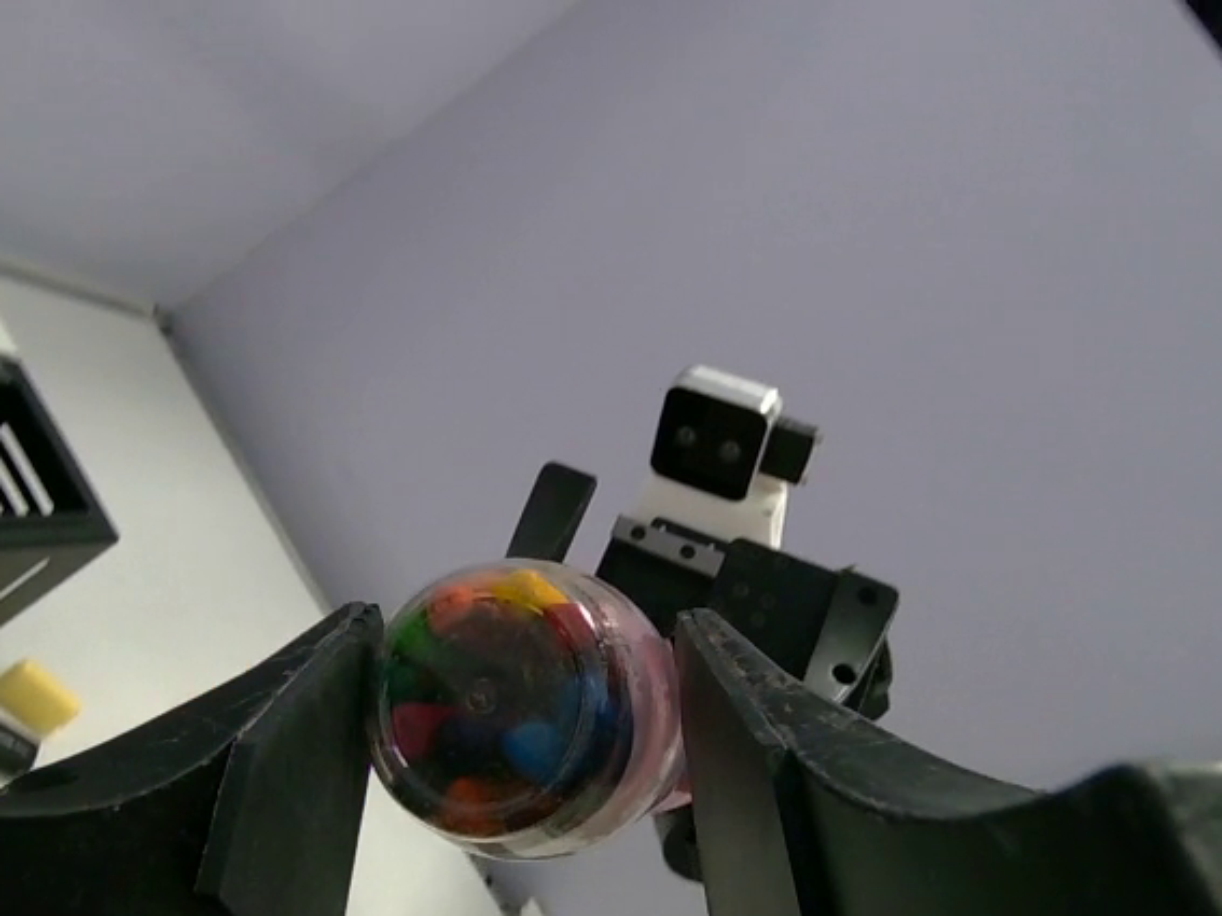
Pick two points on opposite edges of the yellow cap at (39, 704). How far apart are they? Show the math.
Real size ≈ 4.0 cm
Edge pixels: (7, 672), (60, 725)
Apparent size = √((60 − 7)² + (725 − 672)²) = 75 px
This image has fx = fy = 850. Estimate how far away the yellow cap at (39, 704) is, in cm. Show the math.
Distance from the camera = focal length × real size / apparent size = 850 × 4.0 / 75 = 45.3 cm
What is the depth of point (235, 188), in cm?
79.1
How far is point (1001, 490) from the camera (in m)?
0.757
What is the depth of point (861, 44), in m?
0.770
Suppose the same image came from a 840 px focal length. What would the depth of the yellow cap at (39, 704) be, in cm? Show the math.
Distance from the camera = focal length × real size / apparent size = 840 × 4.0 / 75 = 44.8 cm
